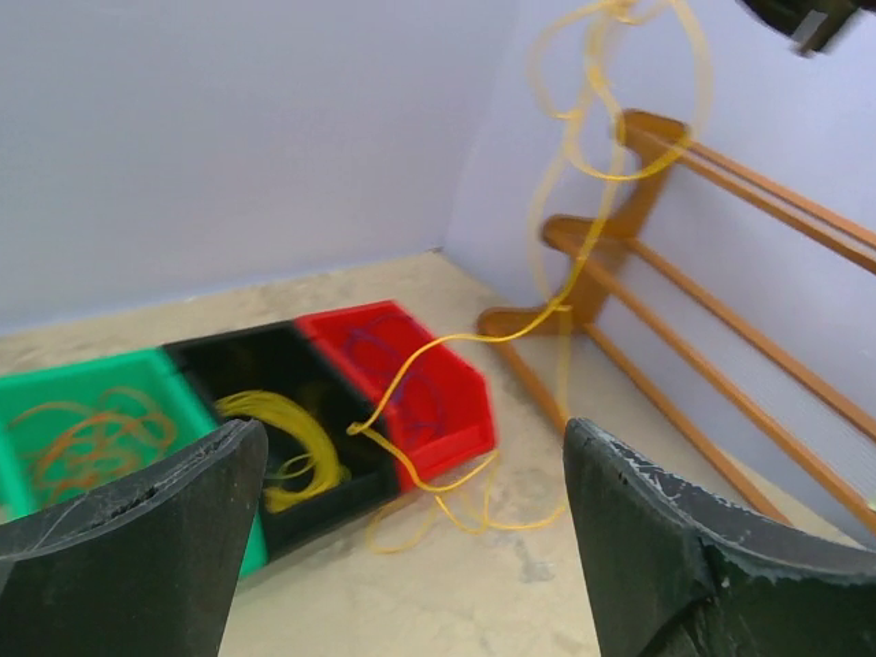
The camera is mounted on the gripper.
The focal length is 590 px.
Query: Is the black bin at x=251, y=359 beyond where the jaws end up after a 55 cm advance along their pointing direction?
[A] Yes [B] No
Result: [B]
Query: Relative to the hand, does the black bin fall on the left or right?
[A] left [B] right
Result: [A]
